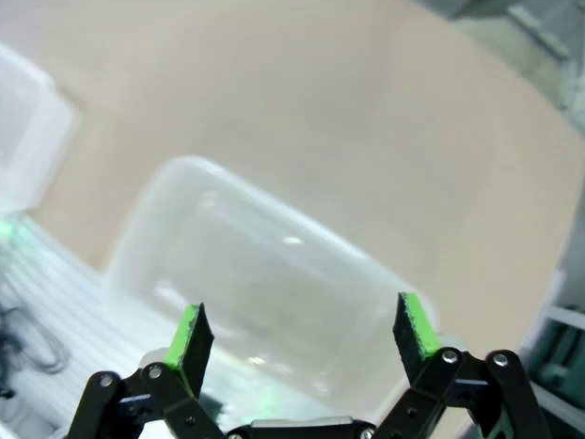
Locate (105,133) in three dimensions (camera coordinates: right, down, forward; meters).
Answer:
(-0.260, -0.122, 0.414)

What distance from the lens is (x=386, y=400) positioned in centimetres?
41.5

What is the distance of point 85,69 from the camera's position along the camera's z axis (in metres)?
0.414

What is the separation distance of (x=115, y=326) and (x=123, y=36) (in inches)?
19.92

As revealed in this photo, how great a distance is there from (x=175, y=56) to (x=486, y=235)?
50.4cm

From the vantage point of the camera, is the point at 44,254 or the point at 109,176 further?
the point at 44,254

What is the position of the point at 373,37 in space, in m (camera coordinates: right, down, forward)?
(0.117, -0.263, 0.432)

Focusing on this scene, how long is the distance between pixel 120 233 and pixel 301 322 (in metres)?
0.266

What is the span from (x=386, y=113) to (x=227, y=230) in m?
0.259

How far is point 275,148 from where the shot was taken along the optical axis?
0.421m

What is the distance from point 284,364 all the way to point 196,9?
20.32 inches

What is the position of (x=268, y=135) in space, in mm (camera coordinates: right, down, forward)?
(-30, -106, 421)

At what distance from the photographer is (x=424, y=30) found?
0.437m

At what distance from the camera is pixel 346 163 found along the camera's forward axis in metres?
0.423

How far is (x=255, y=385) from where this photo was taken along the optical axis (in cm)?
41.5

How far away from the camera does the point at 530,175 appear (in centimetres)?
43.3

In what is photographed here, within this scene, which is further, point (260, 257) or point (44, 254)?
point (44, 254)

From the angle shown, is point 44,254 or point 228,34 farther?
point 44,254

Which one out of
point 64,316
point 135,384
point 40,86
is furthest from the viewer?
point 64,316

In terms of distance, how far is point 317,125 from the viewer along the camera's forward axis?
0.424m

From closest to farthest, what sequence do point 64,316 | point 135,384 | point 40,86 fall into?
point 135,384 → point 40,86 → point 64,316

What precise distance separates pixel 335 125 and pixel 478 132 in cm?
21.5

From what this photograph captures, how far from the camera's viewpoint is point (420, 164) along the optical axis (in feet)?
1.400
